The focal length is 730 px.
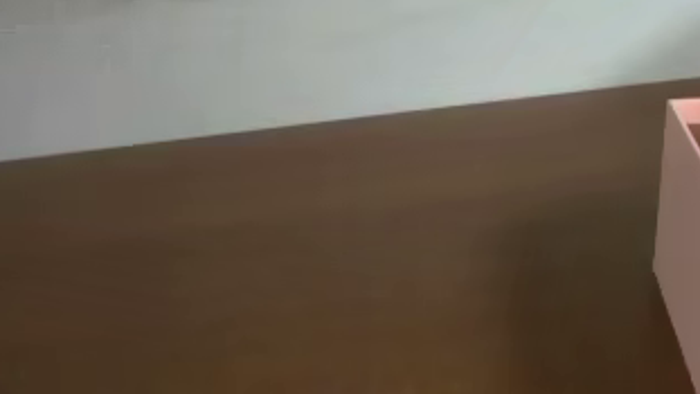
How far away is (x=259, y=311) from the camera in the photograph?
417mm

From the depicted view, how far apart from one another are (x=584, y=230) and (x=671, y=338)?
107mm

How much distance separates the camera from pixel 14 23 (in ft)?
1.964

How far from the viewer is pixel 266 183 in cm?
55.1

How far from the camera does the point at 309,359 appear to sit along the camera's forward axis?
14.79 inches

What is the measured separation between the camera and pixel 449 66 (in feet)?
2.018

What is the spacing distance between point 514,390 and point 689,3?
420 millimetres

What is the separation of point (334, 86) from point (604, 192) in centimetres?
25.3

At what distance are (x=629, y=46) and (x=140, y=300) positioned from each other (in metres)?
0.439

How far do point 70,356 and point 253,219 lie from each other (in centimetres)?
14.6

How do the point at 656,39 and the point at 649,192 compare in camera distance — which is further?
the point at 656,39

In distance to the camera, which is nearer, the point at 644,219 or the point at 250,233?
the point at 644,219

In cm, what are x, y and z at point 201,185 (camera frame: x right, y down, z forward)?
(-10.8, -0.9, 56.5)

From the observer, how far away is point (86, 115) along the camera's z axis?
0.635m

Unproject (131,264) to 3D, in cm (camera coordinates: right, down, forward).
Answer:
(-13.4, 4.2, 48.0)

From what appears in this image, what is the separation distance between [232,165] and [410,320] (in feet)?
0.811

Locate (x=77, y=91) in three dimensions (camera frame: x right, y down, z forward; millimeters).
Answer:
(-216, -85, 624)

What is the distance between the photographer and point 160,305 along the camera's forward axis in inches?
17.27

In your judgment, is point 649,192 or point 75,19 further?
point 75,19

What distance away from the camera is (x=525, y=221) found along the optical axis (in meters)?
0.456

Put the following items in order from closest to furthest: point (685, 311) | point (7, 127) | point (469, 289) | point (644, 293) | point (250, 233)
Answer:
point (685, 311), point (644, 293), point (469, 289), point (250, 233), point (7, 127)

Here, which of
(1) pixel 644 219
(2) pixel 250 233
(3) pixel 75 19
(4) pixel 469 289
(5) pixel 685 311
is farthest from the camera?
(3) pixel 75 19

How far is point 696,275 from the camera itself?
1.000 feet
